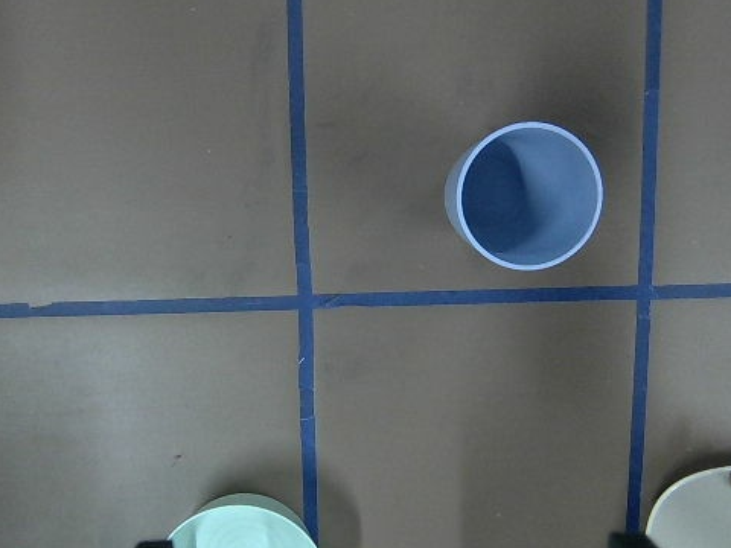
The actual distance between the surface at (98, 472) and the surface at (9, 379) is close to 0.09 meters.
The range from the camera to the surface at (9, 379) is 0.48 meters.
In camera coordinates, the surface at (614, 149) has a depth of 0.49 meters.
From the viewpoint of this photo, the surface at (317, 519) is 0.51 meters away.
